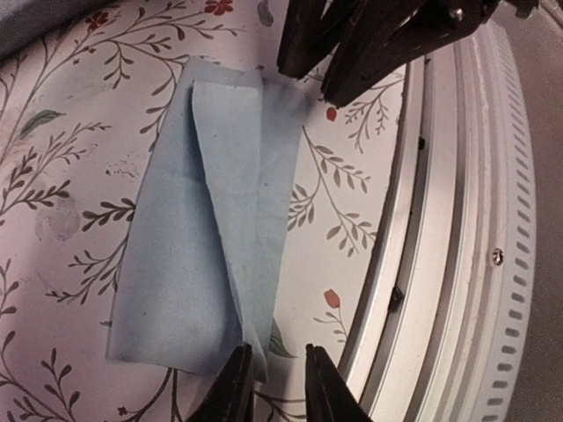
Operator: Would the pale blue cloth at x=202, y=261 go between two walls 3.2 centimetres apart? Reply YES or NO.
Robot: NO
Operator: Depth estimate for the pale blue cloth at x=202, y=261, please. Answer in cm.
Robot: about 11.1 centimetres
